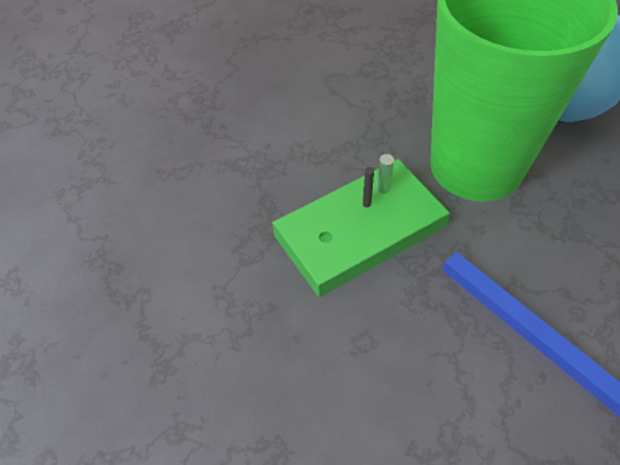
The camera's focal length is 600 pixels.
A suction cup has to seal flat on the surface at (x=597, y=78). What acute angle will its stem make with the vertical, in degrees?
Approximately 64 degrees
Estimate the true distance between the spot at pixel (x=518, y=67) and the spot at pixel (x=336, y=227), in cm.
Approximately 12.1 cm
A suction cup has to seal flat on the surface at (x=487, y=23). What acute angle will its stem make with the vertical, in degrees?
Approximately 84 degrees
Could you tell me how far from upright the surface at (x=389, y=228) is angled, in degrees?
Approximately 90 degrees
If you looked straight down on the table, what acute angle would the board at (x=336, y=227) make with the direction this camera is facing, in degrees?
Approximately 61 degrees
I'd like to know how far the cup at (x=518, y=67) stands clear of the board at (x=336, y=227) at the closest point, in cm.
Approximately 1.5 cm
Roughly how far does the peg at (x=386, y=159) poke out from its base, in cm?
Approximately 2.4 cm
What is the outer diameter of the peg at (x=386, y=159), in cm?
Approximately 0.7 cm
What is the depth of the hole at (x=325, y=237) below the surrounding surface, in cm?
Approximately 0.3 cm
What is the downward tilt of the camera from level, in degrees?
Approximately 55 degrees
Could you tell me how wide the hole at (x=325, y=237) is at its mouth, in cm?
Approximately 0.7 cm
